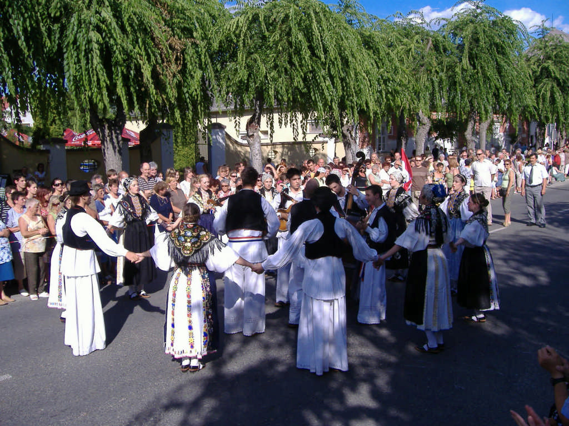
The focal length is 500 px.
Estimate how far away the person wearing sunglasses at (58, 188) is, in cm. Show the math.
Endpoints: (58, 178), (58, 196)
Actual span: about 34.8 cm
Apparent span = 196 - 178 = 18 px
Depth = focal length * actual span / apparent span = 500 * 34.8 / 18 = 966.7 cm
